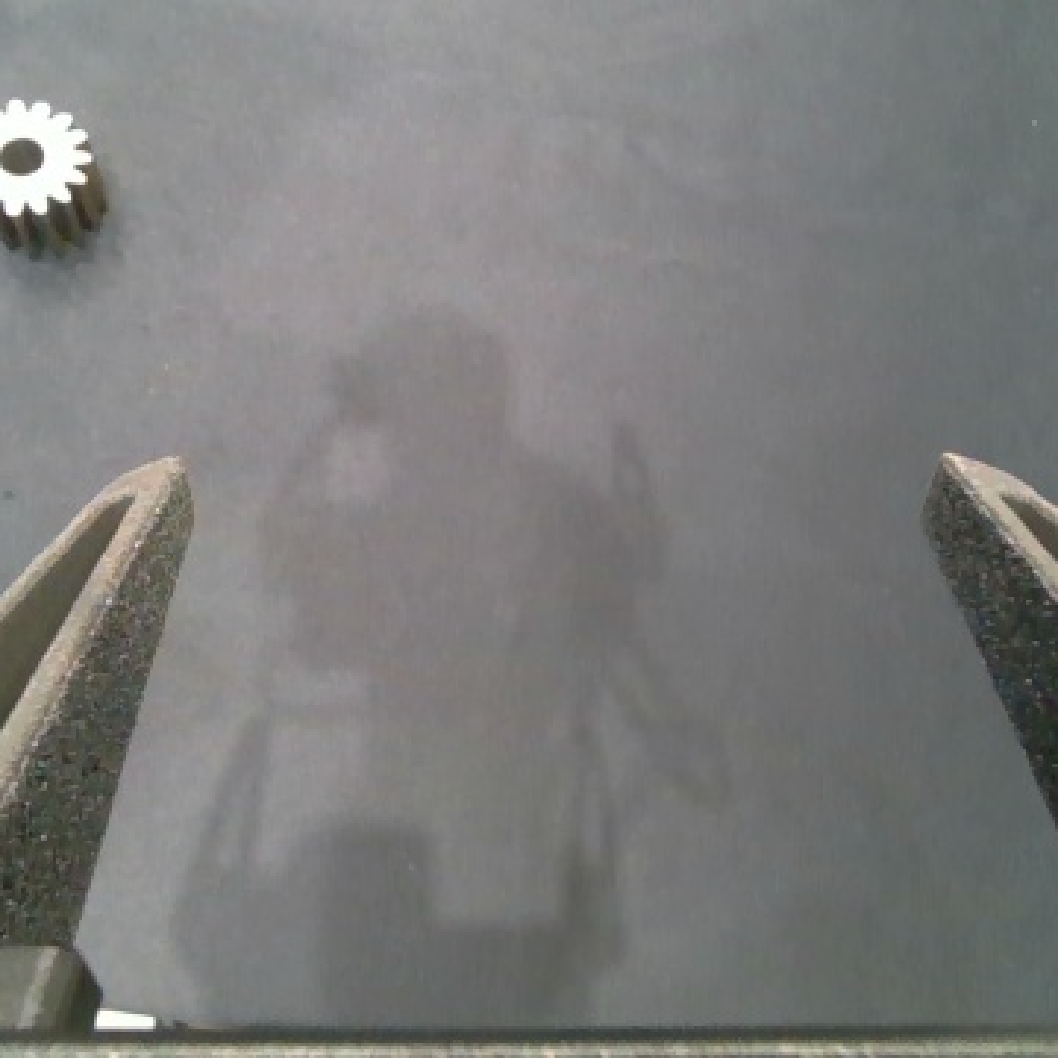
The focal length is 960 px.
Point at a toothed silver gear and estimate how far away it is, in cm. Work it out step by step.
Pixel: (24, 166)
Endpoints: (5, 110), (47, 245)
Size in the image = sqrt((47 - 5)^2 + (245 - 110)^2) = 141 px
Actual size: about 4.3 cm
Depth = focal length * actual size / size in the image = 960 * 4.3 / 141 = 29.3 cm
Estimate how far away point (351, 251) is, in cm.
34.0
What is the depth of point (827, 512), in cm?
34.1
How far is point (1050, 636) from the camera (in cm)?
9.7
